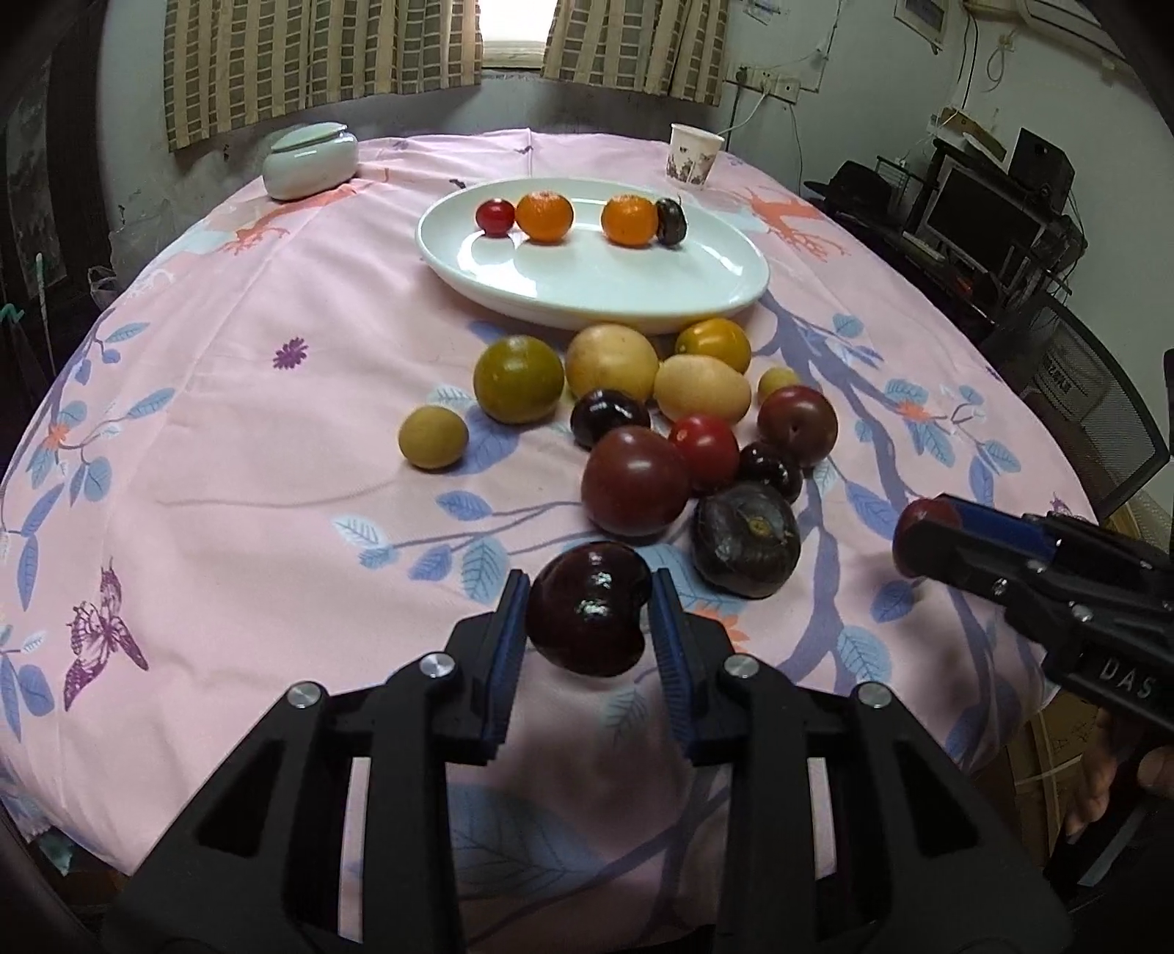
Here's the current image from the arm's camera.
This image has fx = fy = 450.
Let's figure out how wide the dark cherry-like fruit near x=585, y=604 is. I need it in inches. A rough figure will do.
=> About 1 inch.
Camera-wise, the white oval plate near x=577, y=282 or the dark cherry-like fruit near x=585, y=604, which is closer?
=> The dark cherry-like fruit.
